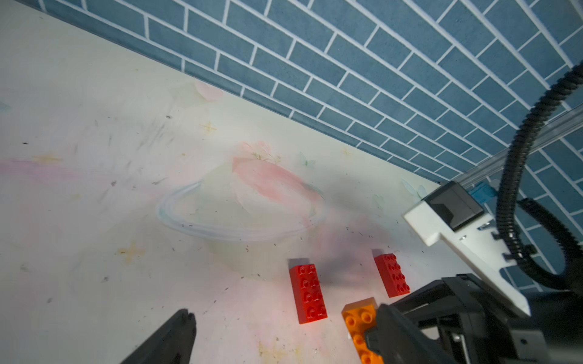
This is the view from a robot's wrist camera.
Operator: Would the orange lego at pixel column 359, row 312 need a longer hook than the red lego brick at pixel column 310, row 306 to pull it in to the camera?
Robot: no
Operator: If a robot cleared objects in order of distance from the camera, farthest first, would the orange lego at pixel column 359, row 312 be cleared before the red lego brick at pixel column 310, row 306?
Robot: no
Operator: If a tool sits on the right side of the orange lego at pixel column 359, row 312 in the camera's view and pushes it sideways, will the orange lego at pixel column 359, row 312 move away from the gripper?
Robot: no
